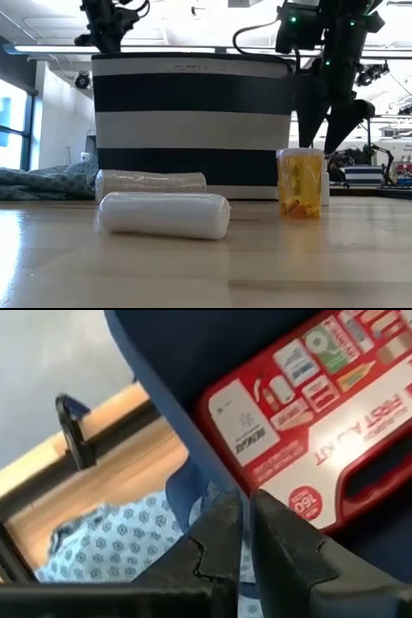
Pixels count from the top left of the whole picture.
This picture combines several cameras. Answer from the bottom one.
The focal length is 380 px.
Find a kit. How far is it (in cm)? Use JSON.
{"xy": [341, 405], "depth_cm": 33.0}
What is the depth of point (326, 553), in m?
0.068
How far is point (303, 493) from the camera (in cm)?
32.0
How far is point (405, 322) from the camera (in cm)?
34.3
